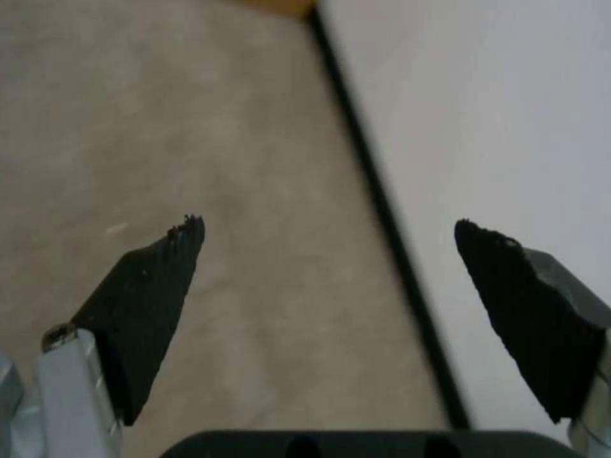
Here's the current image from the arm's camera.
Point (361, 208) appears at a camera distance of 62.6 centimeters.
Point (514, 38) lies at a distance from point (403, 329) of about 41.5 centimeters.
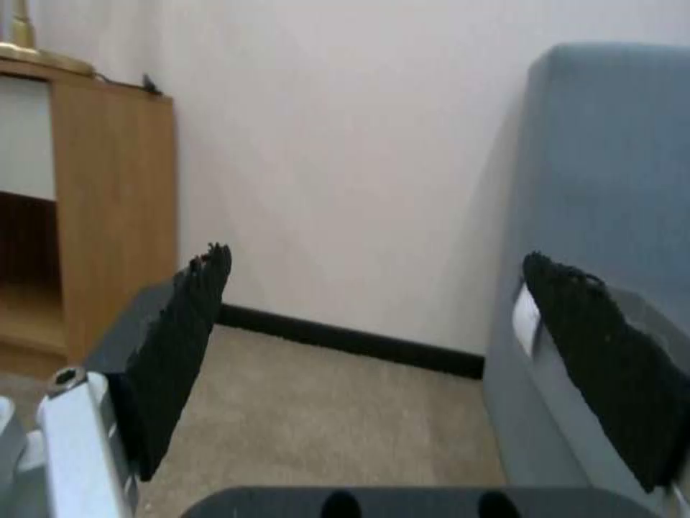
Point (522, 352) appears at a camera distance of 55.3 centimeters.
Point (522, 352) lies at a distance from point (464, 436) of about 22.2 centimeters.
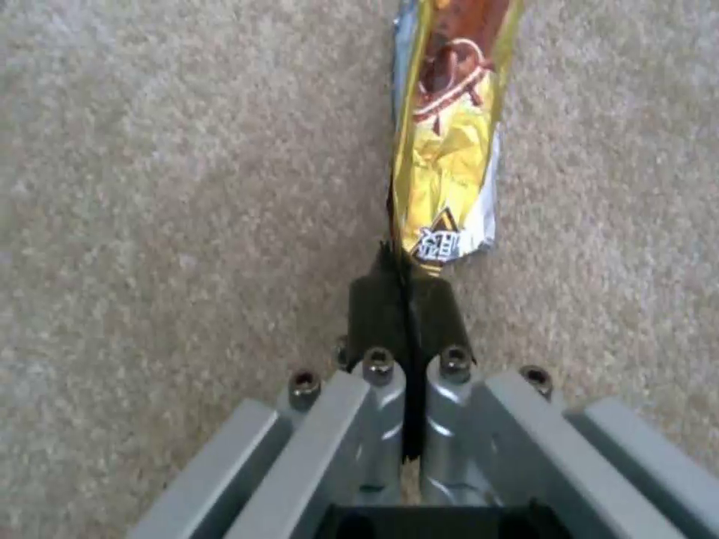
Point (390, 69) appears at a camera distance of 16.1 centimeters.
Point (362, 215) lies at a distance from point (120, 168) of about 8.9 centimeters.
